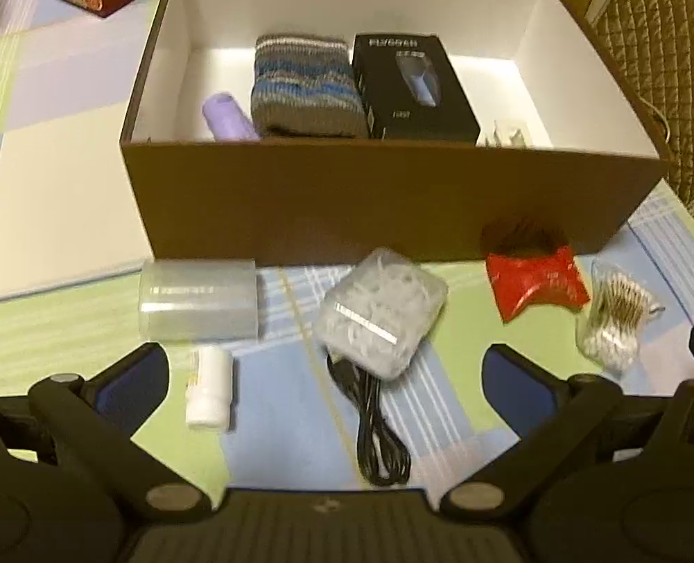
[INFO] distance camera to the spot at pixel <0, 21>: 45 cm
[INFO] distance from camera to the spot at pixel <547, 271>: 34 cm
[INFO] the spot at pixel <468, 438> depth value: 30 cm
[INFO] the spot at pixel <244, 393> depth (from camera): 30 cm
[INFO] the spot at pixel <289, 50> depth (from camera): 43 cm
[INFO] the spot at pixel <365, 230> depth from viewpoint: 32 cm
[INFO] spatial distance the spot at pixel <0, 21> to the spot at pixel <293, 194>: 48 cm
